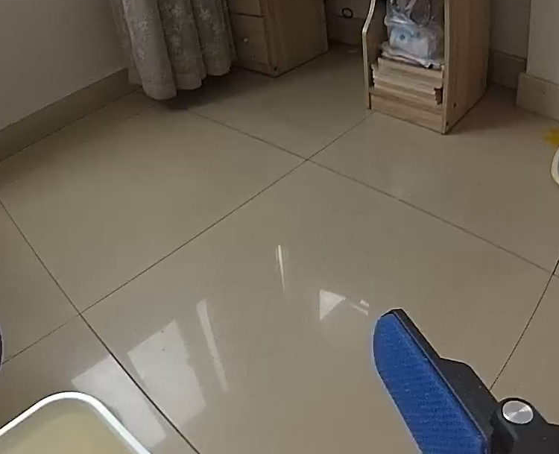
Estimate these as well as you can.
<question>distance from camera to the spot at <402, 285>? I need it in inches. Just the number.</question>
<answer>29.7</answer>
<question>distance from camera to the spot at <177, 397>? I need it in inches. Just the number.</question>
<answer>24.8</answer>
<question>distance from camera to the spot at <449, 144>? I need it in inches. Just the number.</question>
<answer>41.1</answer>
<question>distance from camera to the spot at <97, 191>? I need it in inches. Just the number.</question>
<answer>40.7</answer>
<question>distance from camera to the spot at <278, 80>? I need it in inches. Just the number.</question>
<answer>55.2</answer>
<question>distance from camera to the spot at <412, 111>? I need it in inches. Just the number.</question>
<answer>43.7</answer>
